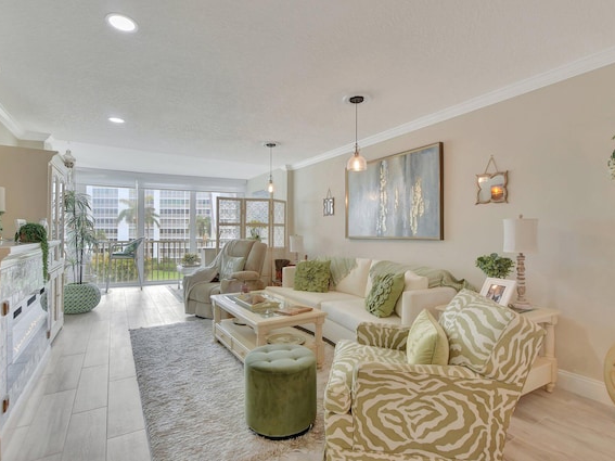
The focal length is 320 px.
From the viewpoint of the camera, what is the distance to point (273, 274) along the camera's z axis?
5605 mm

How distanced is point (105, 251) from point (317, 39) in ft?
22.2

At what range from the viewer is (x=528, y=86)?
8.82 feet

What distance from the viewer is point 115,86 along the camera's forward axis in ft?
9.24

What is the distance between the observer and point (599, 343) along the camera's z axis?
7.69 ft

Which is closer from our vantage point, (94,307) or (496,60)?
(496,60)

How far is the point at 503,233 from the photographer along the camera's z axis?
271cm

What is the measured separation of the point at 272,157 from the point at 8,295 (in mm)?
4180

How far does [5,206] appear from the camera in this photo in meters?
3.17

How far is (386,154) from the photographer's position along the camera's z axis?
163 inches

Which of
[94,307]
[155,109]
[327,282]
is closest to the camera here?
[155,109]

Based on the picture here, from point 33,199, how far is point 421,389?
3.88 meters

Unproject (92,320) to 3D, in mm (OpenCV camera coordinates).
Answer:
(-2894, 1213, 4371)

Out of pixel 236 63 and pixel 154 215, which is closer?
pixel 236 63

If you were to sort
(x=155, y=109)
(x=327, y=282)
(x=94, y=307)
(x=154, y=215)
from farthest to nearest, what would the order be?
(x=154, y=215) > (x=94, y=307) > (x=327, y=282) > (x=155, y=109)

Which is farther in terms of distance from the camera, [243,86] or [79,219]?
[79,219]

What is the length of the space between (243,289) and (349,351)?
1.94 m

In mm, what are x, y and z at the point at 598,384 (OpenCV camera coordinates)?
(2096, 1110, 2343)

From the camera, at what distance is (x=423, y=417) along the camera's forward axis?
4.77ft

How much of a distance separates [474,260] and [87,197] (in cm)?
648

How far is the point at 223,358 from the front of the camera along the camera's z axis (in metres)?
3.04

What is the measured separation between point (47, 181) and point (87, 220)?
2.13 meters

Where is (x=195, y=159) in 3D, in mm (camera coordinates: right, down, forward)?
(-2036, -1286, 5915)
